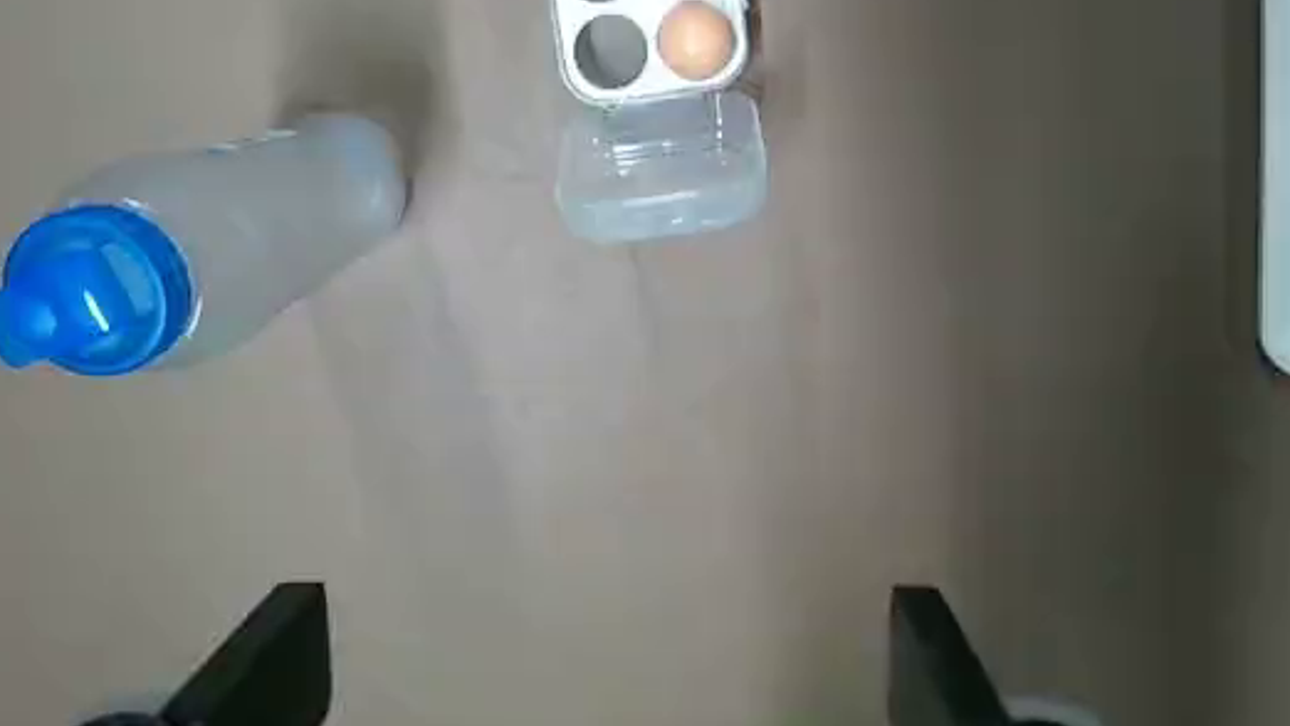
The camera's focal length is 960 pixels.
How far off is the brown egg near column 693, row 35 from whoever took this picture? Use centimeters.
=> ~49.1cm
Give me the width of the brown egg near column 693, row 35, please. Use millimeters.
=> ~39mm
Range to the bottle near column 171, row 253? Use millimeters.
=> ~343mm
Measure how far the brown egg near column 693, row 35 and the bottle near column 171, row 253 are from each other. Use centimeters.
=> ~26.9cm
